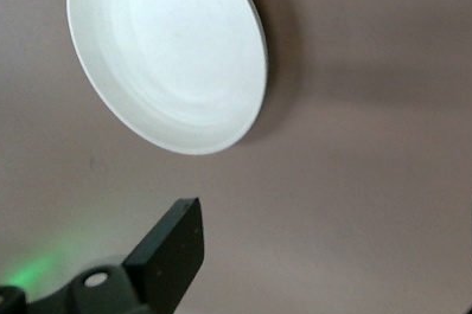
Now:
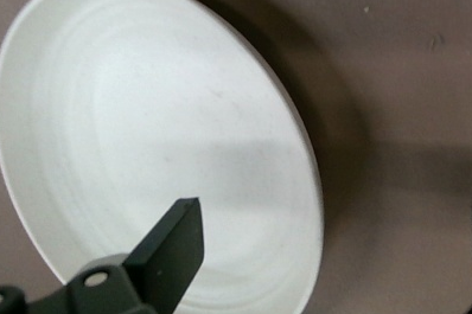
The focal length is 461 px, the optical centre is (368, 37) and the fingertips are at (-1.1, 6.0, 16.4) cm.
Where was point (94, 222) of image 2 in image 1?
[130, 77]
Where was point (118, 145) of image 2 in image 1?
[145, 27]
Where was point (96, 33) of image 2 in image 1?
out of view
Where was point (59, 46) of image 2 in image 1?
out of view
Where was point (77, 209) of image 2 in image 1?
[120, 69]
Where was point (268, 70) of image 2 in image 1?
out of view
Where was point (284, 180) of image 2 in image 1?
[247, 47]
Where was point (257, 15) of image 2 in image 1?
out of view
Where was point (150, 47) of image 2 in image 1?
out of view
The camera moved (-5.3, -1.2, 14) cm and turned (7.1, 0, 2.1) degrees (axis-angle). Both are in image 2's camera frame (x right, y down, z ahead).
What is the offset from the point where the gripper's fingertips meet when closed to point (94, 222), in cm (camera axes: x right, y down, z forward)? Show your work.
In image 1: (130, 77)
Lens distortion: small
Without the rotation = (130, 77) rotated by (-7.1, 0, -2.1) degrees = (128, 144)
Disparity in y = 144 − 222 = -78 px
Pixels from centre = 144 − 37 = 107 px
Depth = (focal length × move down − pixels from centre × move ahead) ÷ disparity = (461 × (-1.2) − 107 × 14) ÷ (-78) = (-553.2 − 1498) ÷ (-78) = -2051.2 ÷ (-78) = 26.3 cm
Right of the camera ≈ -15.9 cm
Down from the camera ≈ 10.7 cm
Offset = (right, down, depth) − fingertips = (-15.9, 10.7, 26.3) − (-1.1, 6.0, 16.4) = (-14.8, 4.7, 9.9) cm
Between the fingers? no
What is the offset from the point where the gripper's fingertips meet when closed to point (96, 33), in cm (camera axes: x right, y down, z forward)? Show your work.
In image 1: out of view, so can't triangulate
Depth by eye ≈ 22.7 cm
Right of the camera = (x − centre x) × depth ÷ focal length = (96 − 368) × 22.7 ÷ 461 = -13.4 cm
Down from the camera = (y − centre y) × depth ÷ focal length = (33 − 37) × 22.7 ÷ 461 = -0.2 cm
Offset = (right, down, depth) − fingertips = (-13.4, -0.2, 22.7) − (-1.1, 6.0, 16.4) = (-12.3, -6.2, 6.3) cm
Between the fingers? no
